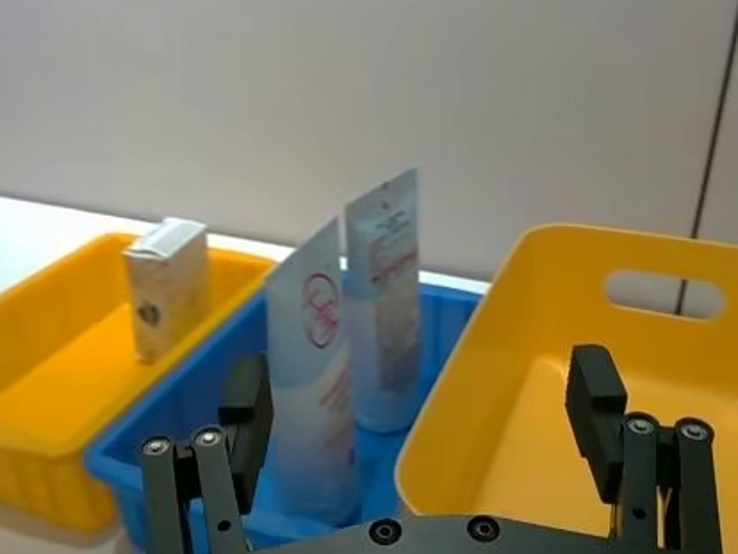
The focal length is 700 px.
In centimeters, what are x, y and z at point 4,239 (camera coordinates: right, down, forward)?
(-38.7, -4.0, 75.5)

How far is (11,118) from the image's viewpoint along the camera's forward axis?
2.703ft

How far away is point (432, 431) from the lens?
1.058 feet

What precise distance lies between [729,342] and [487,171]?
0.849ft

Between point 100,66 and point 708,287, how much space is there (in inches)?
25.15

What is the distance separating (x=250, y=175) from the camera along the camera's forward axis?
0.735m

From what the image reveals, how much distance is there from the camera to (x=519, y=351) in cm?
50.8

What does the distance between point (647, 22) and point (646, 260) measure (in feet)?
0.645

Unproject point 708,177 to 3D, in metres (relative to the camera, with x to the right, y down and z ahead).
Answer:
(0.281, -0.083, 0.568)

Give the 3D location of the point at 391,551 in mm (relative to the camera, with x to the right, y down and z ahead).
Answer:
(4, 44, 112)

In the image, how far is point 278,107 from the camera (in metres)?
0.685

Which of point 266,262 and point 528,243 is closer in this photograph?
point 528,243

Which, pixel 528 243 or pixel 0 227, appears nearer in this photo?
pixel 528 243

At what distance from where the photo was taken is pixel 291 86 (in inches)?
26.34

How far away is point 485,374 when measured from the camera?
422mm

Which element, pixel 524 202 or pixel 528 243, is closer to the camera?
pixel 528 243

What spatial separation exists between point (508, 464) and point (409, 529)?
1.148ft

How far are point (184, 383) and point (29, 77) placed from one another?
52.9 cm

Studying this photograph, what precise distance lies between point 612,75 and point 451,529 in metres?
0.522

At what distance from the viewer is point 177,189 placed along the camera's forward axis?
2.561 ft

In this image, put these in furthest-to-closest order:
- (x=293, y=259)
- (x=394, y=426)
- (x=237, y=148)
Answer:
(x=237, y=148)
(x=394, y=426)
(x=293, y=259)

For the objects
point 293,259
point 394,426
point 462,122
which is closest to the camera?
point 293,259

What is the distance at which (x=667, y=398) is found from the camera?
500 mm
